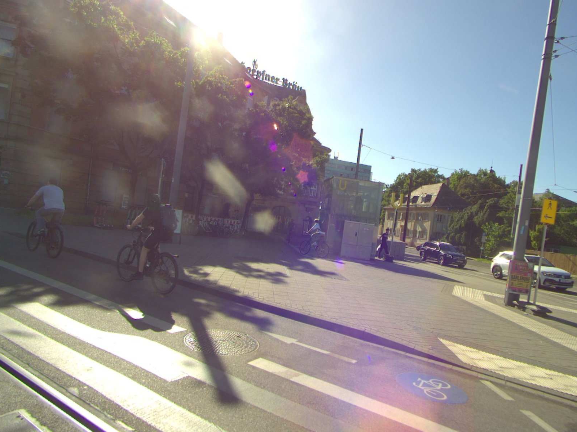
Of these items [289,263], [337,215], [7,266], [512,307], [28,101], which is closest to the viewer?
[7,266]

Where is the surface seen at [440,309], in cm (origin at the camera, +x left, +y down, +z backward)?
(-343, 202, -783)

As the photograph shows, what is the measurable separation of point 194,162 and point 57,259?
16.8 meters

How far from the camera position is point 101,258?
9040 millimetres

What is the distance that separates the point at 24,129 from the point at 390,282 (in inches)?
925

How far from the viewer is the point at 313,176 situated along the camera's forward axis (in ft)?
107

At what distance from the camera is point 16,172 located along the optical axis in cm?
2186

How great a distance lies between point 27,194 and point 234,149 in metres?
16.2

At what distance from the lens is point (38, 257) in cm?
845

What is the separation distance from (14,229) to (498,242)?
51.0m

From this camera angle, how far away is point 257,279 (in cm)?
848

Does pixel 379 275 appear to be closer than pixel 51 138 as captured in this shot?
Yes

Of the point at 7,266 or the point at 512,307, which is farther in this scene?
the point at 512,307

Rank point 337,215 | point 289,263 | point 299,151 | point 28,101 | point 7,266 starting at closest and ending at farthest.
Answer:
point 7,266 < point 289,263 < point 337,215 < point 28,101 < point 299,151

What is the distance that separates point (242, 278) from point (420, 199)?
67.2 meters

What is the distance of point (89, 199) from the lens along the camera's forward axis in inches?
1034

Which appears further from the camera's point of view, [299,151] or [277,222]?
[277,222]

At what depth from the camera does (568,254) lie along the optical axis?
145 feet

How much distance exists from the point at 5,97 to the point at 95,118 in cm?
793

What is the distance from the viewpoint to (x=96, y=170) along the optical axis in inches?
1042

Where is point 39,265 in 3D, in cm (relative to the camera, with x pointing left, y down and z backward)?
(515, 99, -762)

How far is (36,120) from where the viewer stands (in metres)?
23.0

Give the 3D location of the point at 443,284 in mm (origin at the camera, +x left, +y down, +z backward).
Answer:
(-5506, 2353, -12294)
